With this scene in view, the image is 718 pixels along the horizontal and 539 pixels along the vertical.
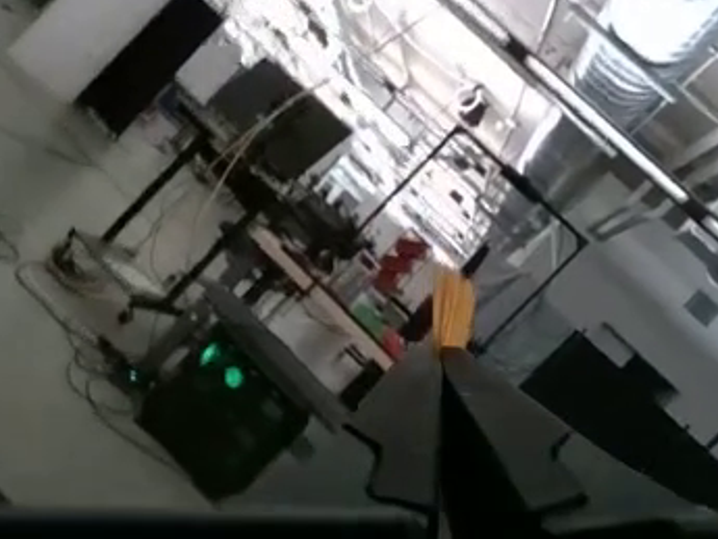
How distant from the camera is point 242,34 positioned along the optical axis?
4725 mm

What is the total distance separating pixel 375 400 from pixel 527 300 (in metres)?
3.815

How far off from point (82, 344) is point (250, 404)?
0.758m

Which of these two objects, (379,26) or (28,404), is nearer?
(28,404)

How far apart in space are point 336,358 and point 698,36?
2151 millimetres

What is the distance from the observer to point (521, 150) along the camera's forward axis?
438.5 centimetres

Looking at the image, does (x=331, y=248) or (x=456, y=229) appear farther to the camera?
(x=456, y=229)

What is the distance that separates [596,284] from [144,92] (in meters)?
3.426

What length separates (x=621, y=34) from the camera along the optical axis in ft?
10.514

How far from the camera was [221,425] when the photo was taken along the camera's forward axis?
259.3 cm

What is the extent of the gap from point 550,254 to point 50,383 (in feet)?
8.634

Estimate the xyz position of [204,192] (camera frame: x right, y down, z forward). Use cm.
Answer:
(-80.3, -40.3, 354.9)

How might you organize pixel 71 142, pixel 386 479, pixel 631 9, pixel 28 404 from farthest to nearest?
pixel 71 142
pixel 631 9
pixel 28 404
pixel 386 479

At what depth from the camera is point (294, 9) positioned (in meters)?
4.655

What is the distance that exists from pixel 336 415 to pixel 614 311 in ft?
7.166

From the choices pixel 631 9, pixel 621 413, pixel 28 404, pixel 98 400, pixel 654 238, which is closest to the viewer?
pixel 28 404

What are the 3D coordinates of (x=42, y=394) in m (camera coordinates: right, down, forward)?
(-1.051, 0.415, 2.270)

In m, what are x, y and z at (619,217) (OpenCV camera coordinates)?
(1.643, -0.328, 4.218)

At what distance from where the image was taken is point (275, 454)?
2573mm

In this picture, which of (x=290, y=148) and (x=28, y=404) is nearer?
(x=28, y=404)

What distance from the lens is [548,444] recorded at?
71 mm

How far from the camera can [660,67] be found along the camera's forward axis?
3292 mm

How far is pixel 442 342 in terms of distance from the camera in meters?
0.115
